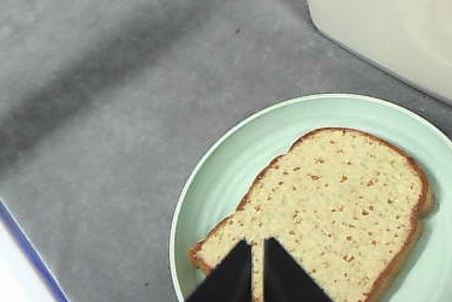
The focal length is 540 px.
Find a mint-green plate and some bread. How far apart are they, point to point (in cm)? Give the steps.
Mint-green plate: pixel (428, 301), depth: about 31.9 cm
Bread: pixel (345, 197), depth: about 35.3 cm
Gap across the image: about 7.0 cm
Depth gap = 35.3 - 31.9 = 3.4 cm
Total distance = sqrt(gap across the image^2 + depth gap^2) = sqrt(7.0^2 + 3.4^2) = 7.8 cm
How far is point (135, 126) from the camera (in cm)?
46.4
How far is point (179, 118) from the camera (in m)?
0.457
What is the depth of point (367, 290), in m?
0.316
